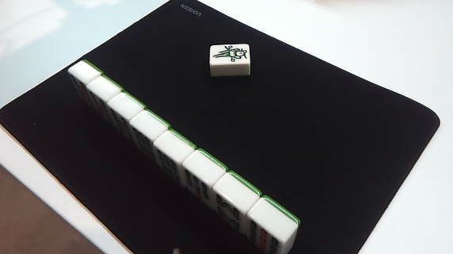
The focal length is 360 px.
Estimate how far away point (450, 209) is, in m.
0.299
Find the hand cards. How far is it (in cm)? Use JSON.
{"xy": [176, 156], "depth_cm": 28.8}
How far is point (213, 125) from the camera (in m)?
0.359
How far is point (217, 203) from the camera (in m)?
0.281
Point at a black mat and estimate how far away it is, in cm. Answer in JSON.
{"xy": [342, 144], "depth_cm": 34.0}
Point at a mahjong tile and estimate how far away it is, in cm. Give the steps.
Position in the image: (230, 59)
Endpoints: (209, 60), (250, 60)
Apparent span = 250 - 209 = 41 px
Physical span ~ 4.5 cm
Distance from the camera = focal length * physical span / apparent span = 360 * 4.5 / 41 = 39.5 cm
